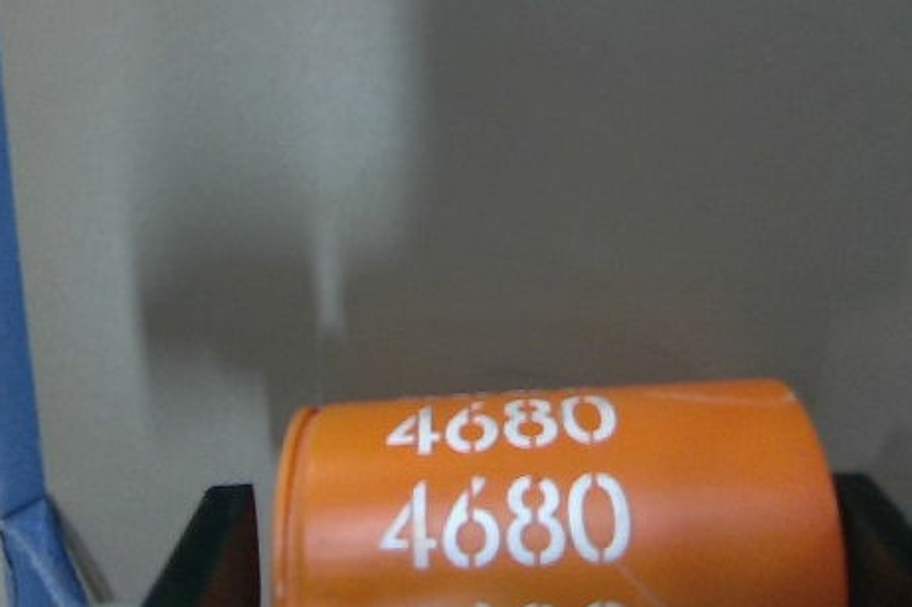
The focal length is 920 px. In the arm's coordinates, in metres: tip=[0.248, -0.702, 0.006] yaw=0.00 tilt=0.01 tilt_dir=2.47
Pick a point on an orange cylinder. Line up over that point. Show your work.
Orange cylinder: pixel (550, 526)
Where the gripper would land: (529, 500)
Gap right in the picture ≈ 0.002 m
Gap up in the picture ≈ 0.013 m (measured parallel to the ground, though from here the point appears below the landing spot)
Picture right, in the arm's axes = (cos(yaw), sin(yaw)) = (cos(0.00), sin(0.00)) = (1.000, 0.000)
Picture up, in the arm's axes = (-sin(yaw), cos(yaw)) = (0.000, 1.000)
Move = gap right × picture right + gap up × picture up = 0.002 × (1.000, 0.000) + 0.013 × (0.000, 1.000) = (0.002, 0.013) m
Target = tip + move = (0.248, -0.702) + (0.002, 0.013) = (0.250, -0.689) m
Distance to move = √(0.002² + 0.013²) = 0.013 m
Lined up already (within 0.02 m)? 0.013 < 0.02, so yes
